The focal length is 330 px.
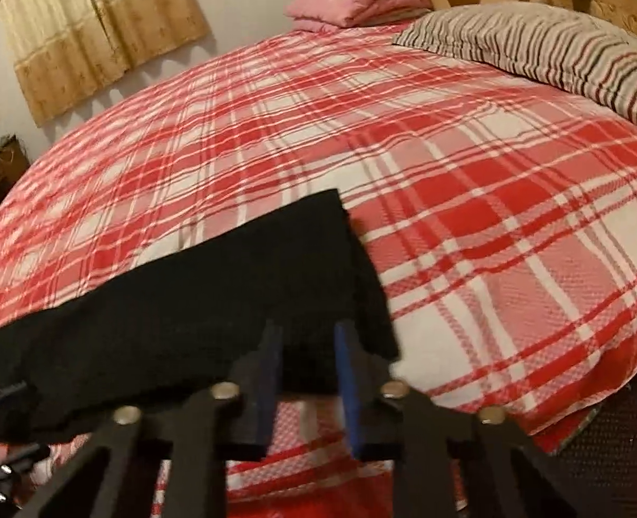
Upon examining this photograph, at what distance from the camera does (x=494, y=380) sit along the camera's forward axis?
4.21 inches

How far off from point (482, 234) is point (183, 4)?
7.869 feet

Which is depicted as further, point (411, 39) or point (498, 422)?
point (411, 39)

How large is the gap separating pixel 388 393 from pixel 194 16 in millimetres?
2435

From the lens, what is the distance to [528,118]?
0.789 ft

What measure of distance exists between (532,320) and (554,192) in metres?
0.096

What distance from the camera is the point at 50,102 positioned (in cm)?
161.8

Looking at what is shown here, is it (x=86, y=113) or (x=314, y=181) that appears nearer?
(x=314, y=181)

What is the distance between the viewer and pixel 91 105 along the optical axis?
1835 mm

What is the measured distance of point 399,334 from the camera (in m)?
0.135

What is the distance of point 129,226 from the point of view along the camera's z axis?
0.346 m

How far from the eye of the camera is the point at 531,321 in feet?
0.381

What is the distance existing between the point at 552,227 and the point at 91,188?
2.190 feet

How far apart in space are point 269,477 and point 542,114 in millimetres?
362

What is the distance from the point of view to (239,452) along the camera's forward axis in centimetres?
6.9

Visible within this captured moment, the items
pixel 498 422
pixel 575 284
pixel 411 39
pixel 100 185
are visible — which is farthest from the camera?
pixel 411 39

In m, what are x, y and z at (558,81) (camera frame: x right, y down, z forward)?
(0.343, -0.243, 0.308)

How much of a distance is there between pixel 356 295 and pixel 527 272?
0.087 m

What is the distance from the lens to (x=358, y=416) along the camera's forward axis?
7.8 centimetres

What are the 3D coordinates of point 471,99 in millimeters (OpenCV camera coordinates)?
(184, -186, 317)

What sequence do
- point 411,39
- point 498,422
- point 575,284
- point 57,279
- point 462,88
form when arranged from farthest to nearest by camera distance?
point 411,39
point 462,88
point 57,279
point 575,284
point 498,422

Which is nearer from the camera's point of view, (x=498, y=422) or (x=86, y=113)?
(x=498, y=422)

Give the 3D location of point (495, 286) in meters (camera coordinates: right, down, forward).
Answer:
(0.082, 0.013, 0.133)
